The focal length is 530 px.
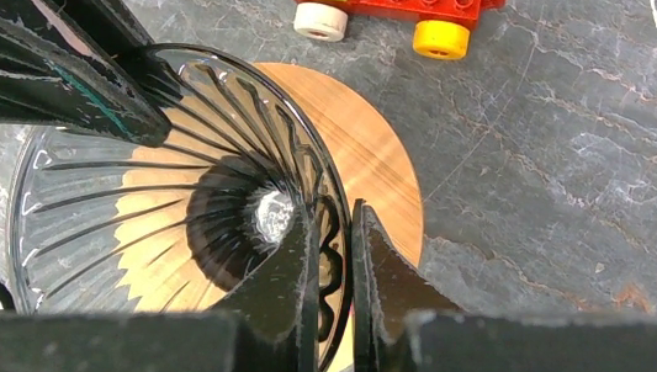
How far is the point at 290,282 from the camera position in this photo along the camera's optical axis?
9.0 cm

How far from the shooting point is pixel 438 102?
0.907 ft

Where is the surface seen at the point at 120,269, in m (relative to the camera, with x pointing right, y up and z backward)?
(-0.072, -0.029, -0.189)

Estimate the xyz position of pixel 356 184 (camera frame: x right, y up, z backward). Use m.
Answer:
(0.010, 0.001, -0.190)

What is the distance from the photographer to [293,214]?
21.3cm

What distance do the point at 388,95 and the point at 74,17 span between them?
178mm

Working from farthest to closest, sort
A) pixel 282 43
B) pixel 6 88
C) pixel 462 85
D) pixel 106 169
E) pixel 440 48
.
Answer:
pixel 282 43
pixel 462 85
pixel 440 48
pixel 106 169
pixel 6 88

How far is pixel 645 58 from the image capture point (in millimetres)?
253

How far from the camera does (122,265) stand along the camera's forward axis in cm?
18.9

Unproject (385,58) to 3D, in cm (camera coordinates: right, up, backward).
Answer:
(3.1, 6.9, -28.3)

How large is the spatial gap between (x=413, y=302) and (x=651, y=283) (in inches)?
8.89

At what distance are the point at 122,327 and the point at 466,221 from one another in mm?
254

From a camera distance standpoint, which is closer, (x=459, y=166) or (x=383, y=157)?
(x=383, y=157)

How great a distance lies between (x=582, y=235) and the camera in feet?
0.855

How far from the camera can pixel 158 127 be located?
0.152 meters

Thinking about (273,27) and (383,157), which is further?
(273,27)

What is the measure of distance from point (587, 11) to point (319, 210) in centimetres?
20.4

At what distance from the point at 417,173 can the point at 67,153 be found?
0.169 meters

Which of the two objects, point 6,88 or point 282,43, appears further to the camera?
point 282,43

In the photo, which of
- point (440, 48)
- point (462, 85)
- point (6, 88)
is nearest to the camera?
point (6, 88)

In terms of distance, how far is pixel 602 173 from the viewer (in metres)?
0.258

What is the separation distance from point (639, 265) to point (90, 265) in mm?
242

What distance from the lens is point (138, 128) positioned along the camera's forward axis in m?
0.150
